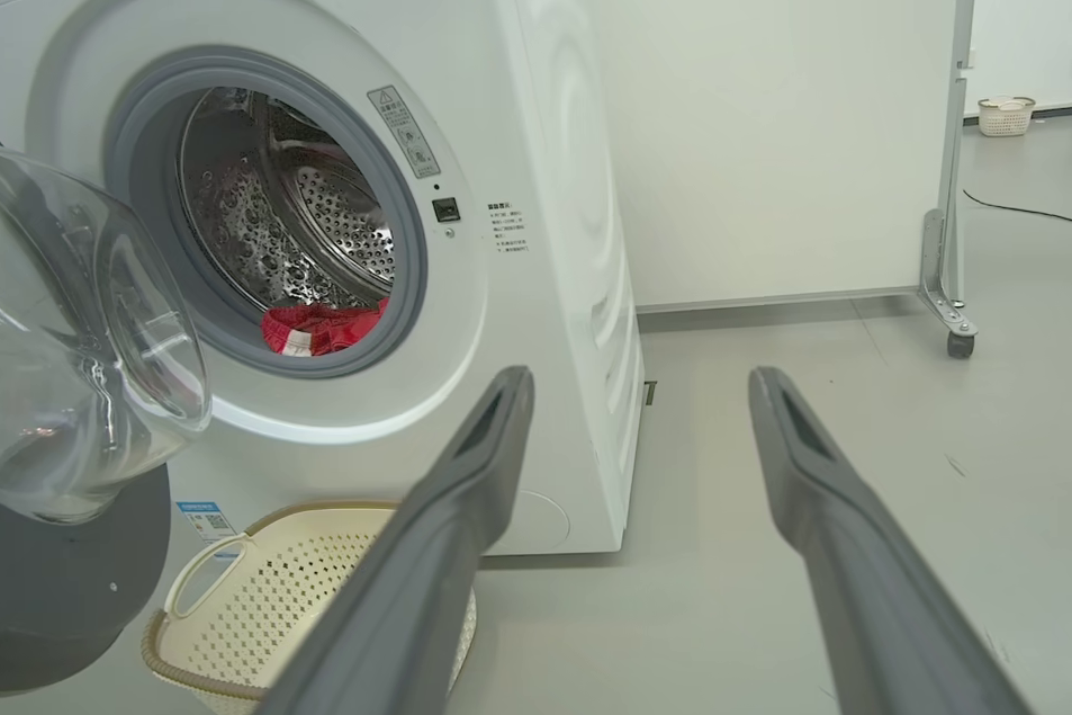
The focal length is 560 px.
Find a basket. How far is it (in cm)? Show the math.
Position in the image: (271, 592)
Opposite edges: (184, 687), (314, 503)
Size in pixels = √((314 − 184)² + (687 − 503)²) = 225 px
Real size ≈ 23.6 cm
Distance = focal length × real size ÷ size in pixels = 560 × 23.6 ÷ 225 = 58.7 cm
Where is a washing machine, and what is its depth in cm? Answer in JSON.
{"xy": [553, 208], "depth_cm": 49.1}
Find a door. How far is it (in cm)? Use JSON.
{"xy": [1, 605], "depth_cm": 27.0}
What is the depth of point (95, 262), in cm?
40.1
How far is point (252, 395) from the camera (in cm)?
63.5
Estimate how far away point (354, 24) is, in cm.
41.6
